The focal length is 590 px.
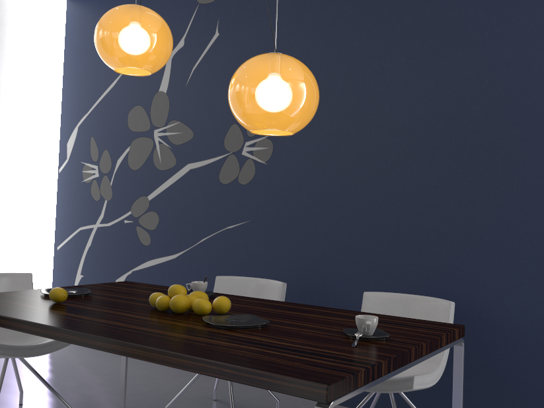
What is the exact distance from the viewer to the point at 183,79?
4707 millimetres

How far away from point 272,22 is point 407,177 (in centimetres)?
156

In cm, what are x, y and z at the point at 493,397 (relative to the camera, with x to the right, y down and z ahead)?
(123, 108, 322)

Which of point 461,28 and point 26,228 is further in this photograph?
point 26,228

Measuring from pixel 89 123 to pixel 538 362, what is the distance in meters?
4.13

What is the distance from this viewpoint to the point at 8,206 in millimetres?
5544

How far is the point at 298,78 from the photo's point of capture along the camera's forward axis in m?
2.15

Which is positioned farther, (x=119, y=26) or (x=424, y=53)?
(x=424, y=53)

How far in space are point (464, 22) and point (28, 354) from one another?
9.99 feet

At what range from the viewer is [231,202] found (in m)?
4.37

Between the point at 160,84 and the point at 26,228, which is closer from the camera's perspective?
the point at 160,84

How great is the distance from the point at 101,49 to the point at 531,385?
109 inches

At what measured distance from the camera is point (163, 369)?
4.56 meters

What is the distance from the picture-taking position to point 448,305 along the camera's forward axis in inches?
116

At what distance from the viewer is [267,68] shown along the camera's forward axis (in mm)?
2142

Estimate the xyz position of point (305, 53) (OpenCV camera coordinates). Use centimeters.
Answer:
(23, -104, 404)

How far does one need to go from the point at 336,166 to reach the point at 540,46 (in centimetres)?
141

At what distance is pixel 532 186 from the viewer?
3143mm

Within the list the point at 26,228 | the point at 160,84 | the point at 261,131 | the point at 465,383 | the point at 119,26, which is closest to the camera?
the point at 261,131

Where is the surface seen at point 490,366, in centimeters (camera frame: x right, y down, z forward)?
(122, 91, 324)

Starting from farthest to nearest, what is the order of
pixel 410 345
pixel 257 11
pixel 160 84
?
1. pixel 160 84
2. pixel 257 11
3. pixel 410 345

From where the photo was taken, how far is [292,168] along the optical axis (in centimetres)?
406

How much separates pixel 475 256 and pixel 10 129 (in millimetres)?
4337
